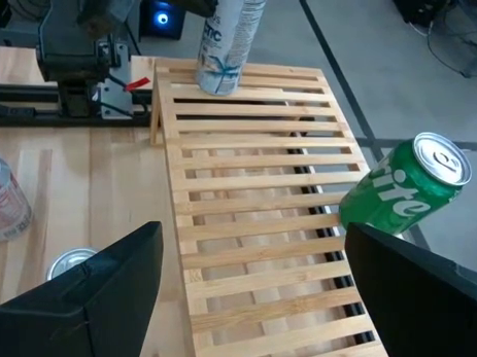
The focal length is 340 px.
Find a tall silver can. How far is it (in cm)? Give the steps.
Pixel: (230, 27)
Edges: (203, 35), (248, 50)
Apparent size = √((248 - 203)² + (50 - 35)²) = 47 px
Real size ≈ 5.2 cm
Depth = focal length · real size / apparent size = 340 · 5.2 / 47 = 37.6 cm
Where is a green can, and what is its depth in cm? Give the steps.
Pixel: (415, 181)
Edges: (379, 163), (426, 215)
Apparent size = √((426 - 379)² + (215 - 163)²) = 70 px
Real size ≈ 5.9 cm
Depth = focal length · real size / apparent size = 340 · 5.9 / 70 = 28.7 cm
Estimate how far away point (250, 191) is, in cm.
40.6
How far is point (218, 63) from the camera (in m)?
0.382
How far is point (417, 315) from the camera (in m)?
0.073
